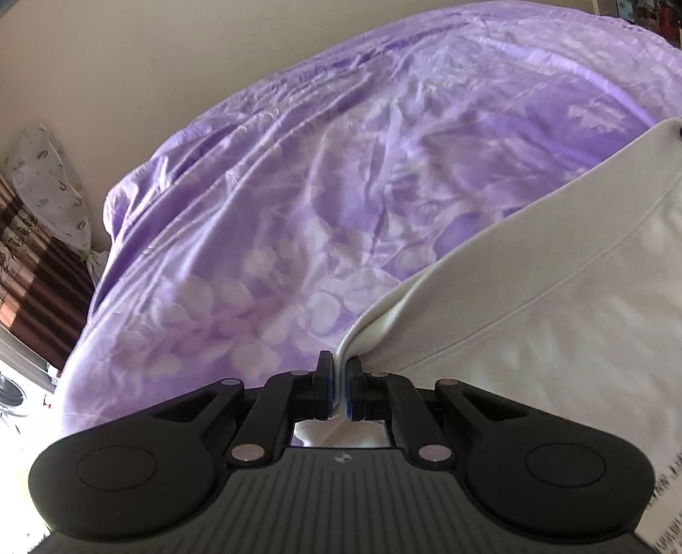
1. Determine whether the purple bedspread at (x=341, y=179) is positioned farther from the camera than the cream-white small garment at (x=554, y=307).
Yes
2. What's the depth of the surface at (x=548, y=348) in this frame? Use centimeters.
13.8 cm
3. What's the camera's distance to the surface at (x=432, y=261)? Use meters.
0.200 m
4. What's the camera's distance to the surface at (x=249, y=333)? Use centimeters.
22.6 cm
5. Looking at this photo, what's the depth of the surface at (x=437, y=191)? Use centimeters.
23.8 cm
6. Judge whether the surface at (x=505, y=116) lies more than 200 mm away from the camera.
Yes
